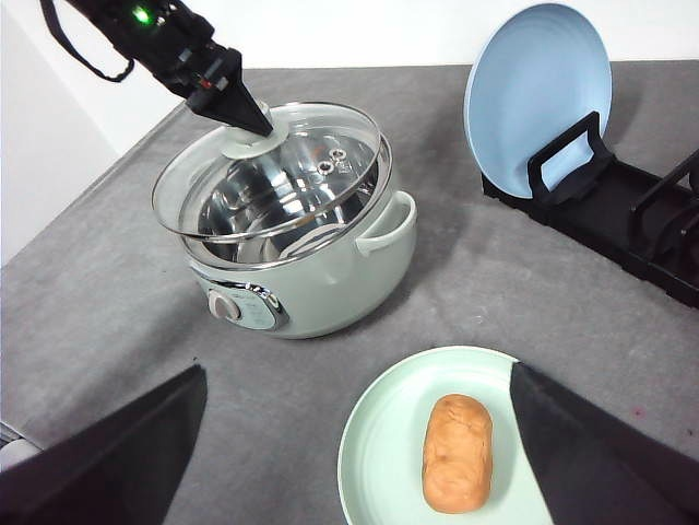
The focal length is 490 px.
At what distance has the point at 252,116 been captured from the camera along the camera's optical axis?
496 millimetres

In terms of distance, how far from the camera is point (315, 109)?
0.569 meters

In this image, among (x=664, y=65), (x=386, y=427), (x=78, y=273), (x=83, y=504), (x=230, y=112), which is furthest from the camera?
(x=78, y=273)

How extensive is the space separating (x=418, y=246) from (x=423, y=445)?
0.848ft

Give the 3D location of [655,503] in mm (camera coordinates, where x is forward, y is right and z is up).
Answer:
(73, 44, -36)

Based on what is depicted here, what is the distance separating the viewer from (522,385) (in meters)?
0.117

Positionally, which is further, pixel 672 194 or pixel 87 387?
pixel 87 387

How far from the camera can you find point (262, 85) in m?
1.003

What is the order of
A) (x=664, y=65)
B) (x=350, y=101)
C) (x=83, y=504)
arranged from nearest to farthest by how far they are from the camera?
(x=83, y=504), (x=664, y=65), (x=350, y=101)

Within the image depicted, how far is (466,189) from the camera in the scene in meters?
0.633

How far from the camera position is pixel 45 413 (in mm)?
582

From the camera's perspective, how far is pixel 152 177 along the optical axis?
0.878 meters

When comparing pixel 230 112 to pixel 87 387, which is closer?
pixel 230 112

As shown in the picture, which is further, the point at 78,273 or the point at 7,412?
the point at 78,273

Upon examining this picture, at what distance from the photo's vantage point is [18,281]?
78.0 cm

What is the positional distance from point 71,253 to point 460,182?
615 millimetres

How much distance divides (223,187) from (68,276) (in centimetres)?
34.9

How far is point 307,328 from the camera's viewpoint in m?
0.500

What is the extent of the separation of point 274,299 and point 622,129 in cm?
48.3

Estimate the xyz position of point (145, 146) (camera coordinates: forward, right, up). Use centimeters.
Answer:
(97.0, -41.6, 22.5)

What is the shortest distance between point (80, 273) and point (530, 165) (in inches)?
25.65

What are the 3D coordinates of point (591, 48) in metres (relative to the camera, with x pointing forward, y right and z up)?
(0.541, 0.253, 0.231)

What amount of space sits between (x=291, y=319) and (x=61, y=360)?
1.149 ft
